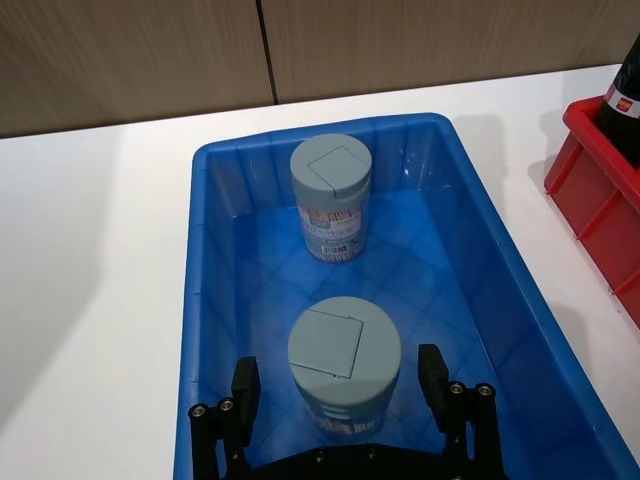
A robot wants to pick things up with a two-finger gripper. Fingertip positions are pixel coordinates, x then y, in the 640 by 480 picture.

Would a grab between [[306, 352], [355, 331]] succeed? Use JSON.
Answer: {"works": false, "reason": "too_narrow"}

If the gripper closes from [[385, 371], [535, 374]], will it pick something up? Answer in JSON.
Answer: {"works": false, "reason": "finger_hits_object"}

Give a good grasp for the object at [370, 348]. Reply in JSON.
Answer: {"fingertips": [[270, 365], [416, 373]]}

